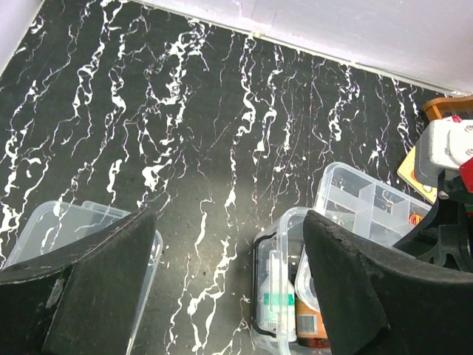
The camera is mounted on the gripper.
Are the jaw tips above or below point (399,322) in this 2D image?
above
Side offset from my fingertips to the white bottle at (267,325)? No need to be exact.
right by 5 centimeters
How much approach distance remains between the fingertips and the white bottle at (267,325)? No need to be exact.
approx. 1 centimeter
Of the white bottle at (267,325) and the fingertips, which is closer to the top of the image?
the fingertips
